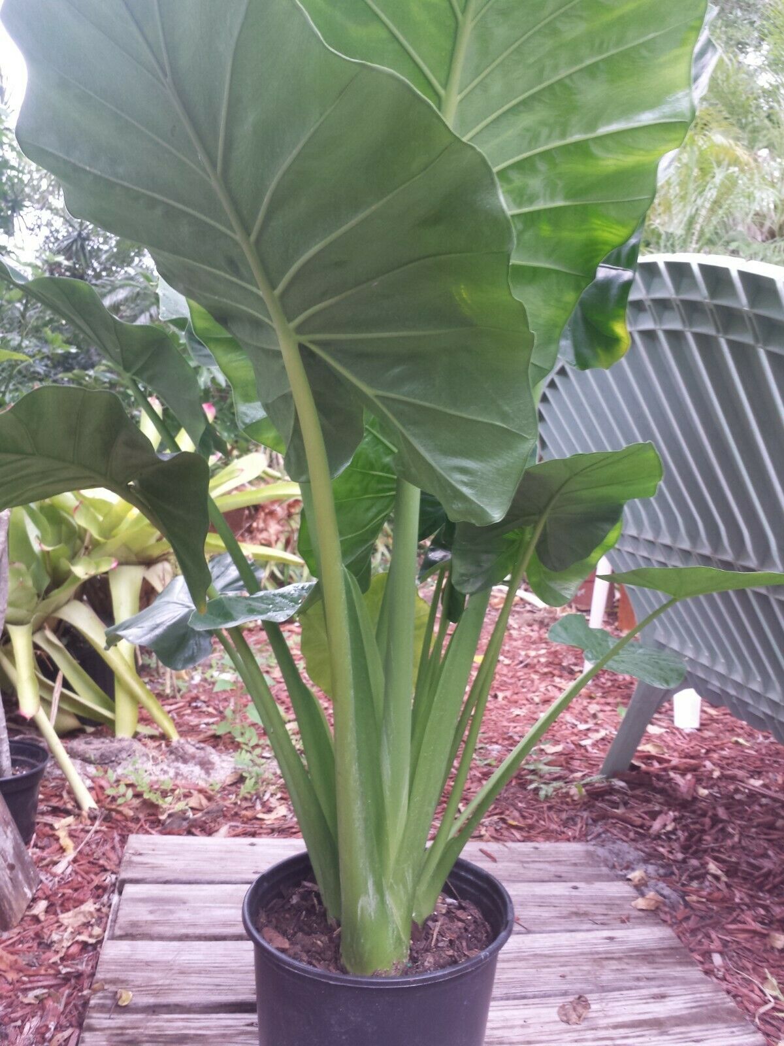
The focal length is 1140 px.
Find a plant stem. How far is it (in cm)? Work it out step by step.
Position in the image: (400, 664)
Edge pixels: (390, 868), (406, 482)
Span in pixels = sqrt((406 - 390)**2 + (868 - 482)**2) = 386 px
Physical span ~ 40.5 cm
Depth = focal length * physical span / span in pixels = 1140 * 40.5 / 386 = 119.6 cm
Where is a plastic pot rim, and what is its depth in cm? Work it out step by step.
Position in the image: (379, 980)
Edge pixels: (249, 936), (508, 939)
Span in pixels = sqrt((508 - 249)**2 + (939 - 936)**2) = 259 px
Physical span ~ 25.0 cm
Depth = focal length * physical span / span in pixels = 1140 * 25.0 / 259 = 110.0 cm
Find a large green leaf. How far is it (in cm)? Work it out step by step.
Position in the image: (562, 510)
Edge pixels: (452, 575), (656, 456)
Span in pixels = sqrt((656 - 452)**2 + (575 - 456)**2) = 236 px
Physical span ~ 25.1 cm
Depth = focal length * physical span / span in pixels = 1140 * 25.1 / 236 = 121.2 cm
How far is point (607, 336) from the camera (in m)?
1.31
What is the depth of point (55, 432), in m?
1.10
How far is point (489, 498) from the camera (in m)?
0.97
